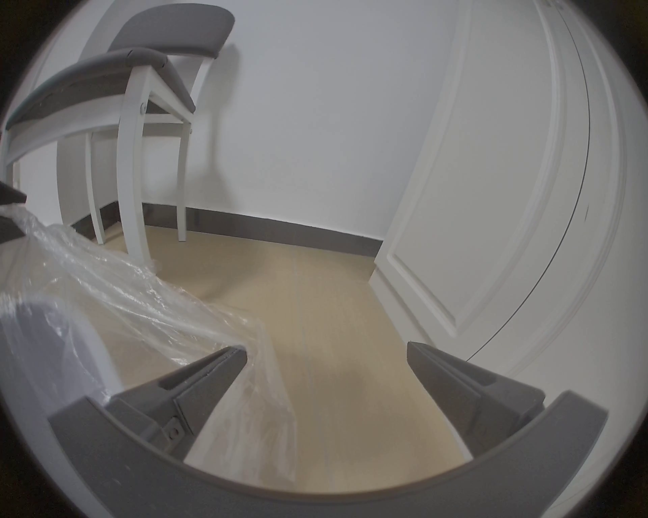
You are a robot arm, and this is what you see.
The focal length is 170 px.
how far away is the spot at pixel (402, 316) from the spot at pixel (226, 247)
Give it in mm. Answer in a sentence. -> In the real scene, the spot at pixel (226, 247) and the spot at pixel (402, 316) are separated by 602 millimeters, point to point.
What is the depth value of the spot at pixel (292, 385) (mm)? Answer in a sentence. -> The camera is separated from the spot at pixel (292, 385) by 262 millimeters.
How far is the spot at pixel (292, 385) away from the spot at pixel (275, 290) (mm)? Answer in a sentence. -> From the spot at pixel (292, 385) to the spot at pixel (275, 290) it is 254 millimeters.
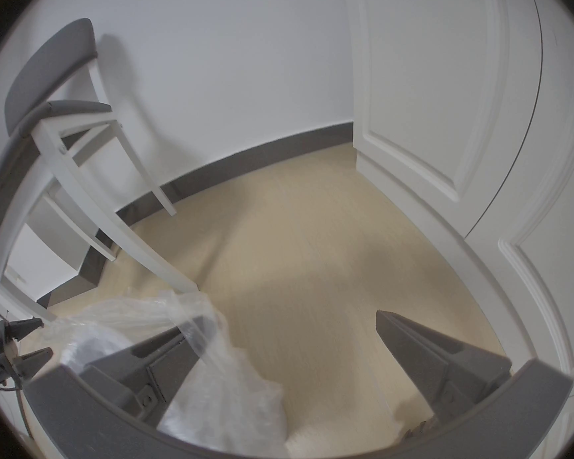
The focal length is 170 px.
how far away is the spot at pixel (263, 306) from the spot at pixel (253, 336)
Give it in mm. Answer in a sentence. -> In the real scene, the spot at pixel (253, 336) and the spot at pixel (263, 306) are separated by 60 millimeters, point to point.
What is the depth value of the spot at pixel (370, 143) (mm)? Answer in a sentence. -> The camera is separated from the spot at pixel (370, 143) by 391 millimeters.
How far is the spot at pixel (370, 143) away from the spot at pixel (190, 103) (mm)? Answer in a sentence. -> From the spot at pixel (370, 143) to the spot at pixel (190, 103) it is 559 millimeters.
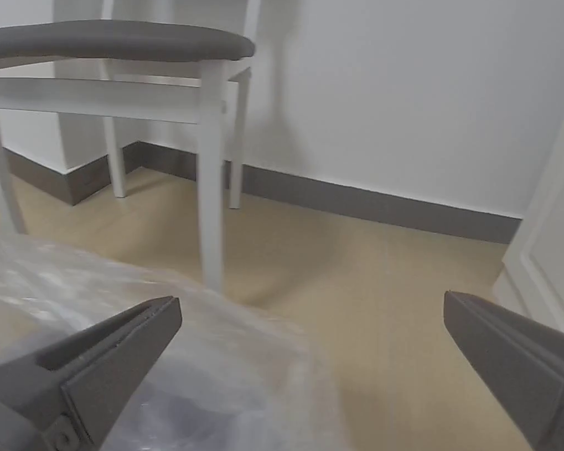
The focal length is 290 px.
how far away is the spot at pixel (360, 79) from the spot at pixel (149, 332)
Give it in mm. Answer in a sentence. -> In the real scene, the spot at pixel (149, 332) and the spot at pixel (360, 79) are separated by 677 millimeters, point to point.
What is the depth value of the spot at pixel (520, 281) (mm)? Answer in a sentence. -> The camera is separated from the spot at pixel (520, 281) by 458 millimeters.
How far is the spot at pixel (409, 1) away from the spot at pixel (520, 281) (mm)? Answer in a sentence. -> From the spot at pixel (409, 1) to the spot at pixel (520, 281) it is 642 millimeters.
